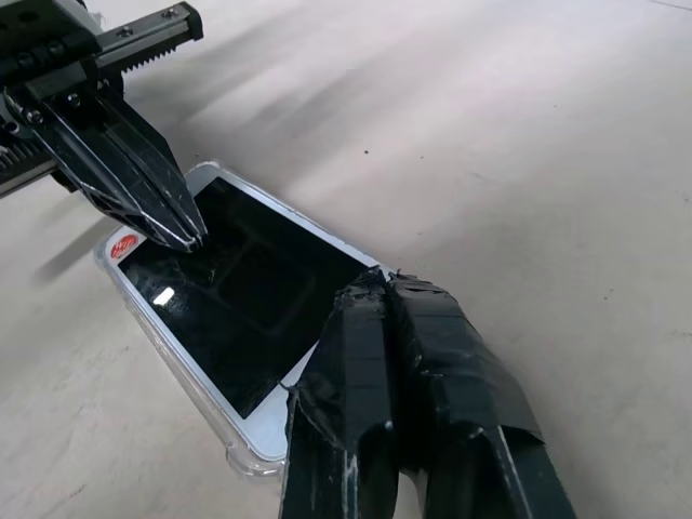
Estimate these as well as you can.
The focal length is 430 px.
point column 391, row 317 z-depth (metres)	0.079
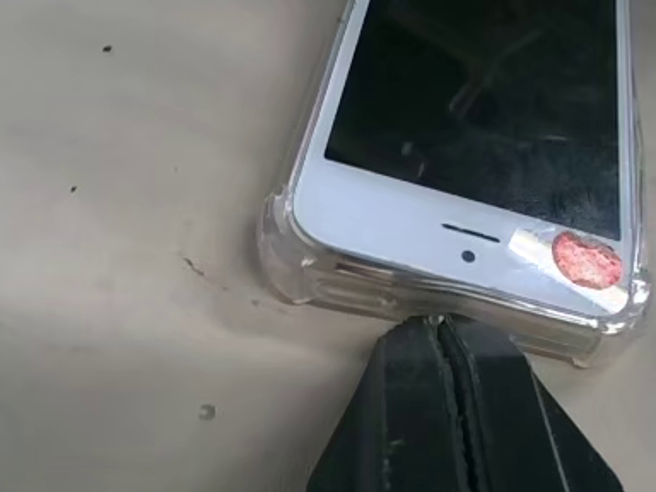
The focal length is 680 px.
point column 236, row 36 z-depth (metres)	0.134
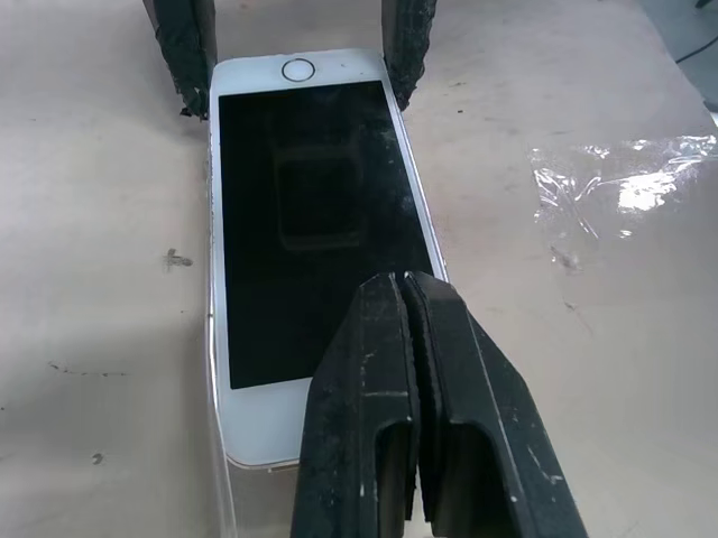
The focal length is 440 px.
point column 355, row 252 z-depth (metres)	0.108
